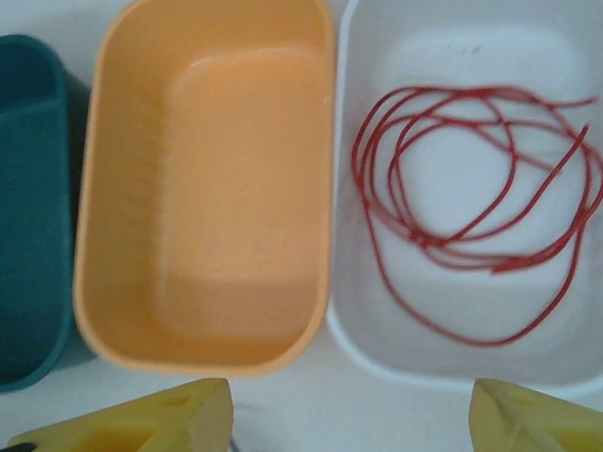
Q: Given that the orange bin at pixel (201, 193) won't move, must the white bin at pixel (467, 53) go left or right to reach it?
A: left
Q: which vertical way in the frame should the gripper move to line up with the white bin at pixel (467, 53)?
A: up
